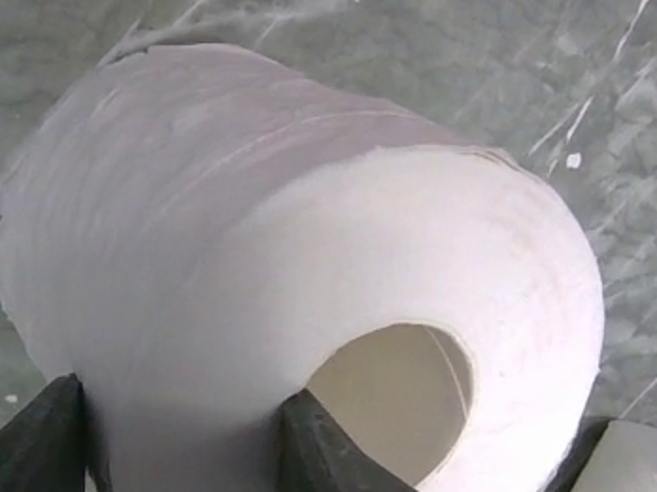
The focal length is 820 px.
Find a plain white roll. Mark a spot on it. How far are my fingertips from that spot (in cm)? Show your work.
Where the fingertips would meet: at (188, 400), depth: about 14.9 cm
Plain white roll: at (261, 234), depth: about 12.0 cm
Ahead = object depth - fingertip depth = 12.0 - 14.9 = -2.9 cm
Right of the fingertips: about 1.2 cm
Down from the fingertips: about -2.8 cm
Distance = sqrt(ahead^2 + right^2 + down^2) = sqrt((-2.9)^2 + 1.2^2 + (-2.8)^2) = 4.2 cm
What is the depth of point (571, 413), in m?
0.17
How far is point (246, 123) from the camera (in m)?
0.14
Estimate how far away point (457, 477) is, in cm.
16.1
